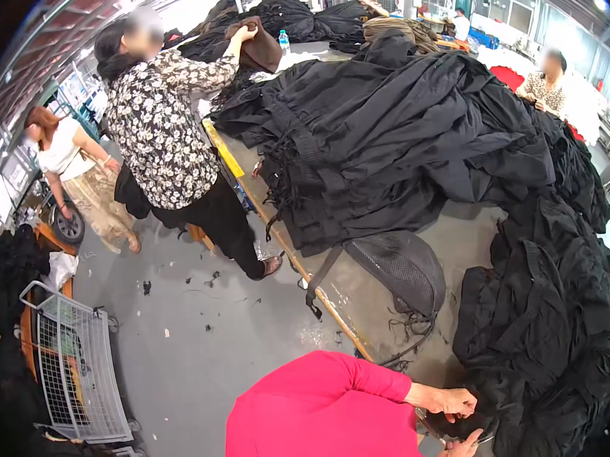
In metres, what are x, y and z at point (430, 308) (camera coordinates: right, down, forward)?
(0.268, 0.173, 0.433)

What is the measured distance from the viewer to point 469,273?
46.0cm

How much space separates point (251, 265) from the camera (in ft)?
4.06

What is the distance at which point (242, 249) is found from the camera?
1125mm

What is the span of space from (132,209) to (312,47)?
1.68 meters

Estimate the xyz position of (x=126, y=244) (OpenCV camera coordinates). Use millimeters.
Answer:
(-1552, 128, 1595)

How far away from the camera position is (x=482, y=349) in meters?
0.35

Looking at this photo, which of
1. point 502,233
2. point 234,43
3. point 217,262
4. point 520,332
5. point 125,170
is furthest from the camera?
point 217,262

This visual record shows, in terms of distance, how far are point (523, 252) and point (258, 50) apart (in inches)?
47.15

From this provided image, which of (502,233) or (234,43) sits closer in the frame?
(502,233)

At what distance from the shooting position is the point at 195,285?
1416mm

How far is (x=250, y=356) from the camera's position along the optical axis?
46.23 inches

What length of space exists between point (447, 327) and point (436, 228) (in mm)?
267

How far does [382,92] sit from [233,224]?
0.80 m

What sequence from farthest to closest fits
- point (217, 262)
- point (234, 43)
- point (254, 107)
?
1. point (217, 262)
2. point (254, 107)
3. point (234, 43)

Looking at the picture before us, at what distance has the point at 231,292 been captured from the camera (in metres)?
1.37

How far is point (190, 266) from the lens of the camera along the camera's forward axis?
150.4cm

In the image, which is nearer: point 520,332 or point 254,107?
point 520,332

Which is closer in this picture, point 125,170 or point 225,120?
point 225,120

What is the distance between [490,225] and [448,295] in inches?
11.15

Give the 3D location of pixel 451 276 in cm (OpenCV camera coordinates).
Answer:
(36.8, 11.9, 50.3)

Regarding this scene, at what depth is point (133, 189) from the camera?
106.8cm

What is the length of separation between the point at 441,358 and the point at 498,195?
0.52 m
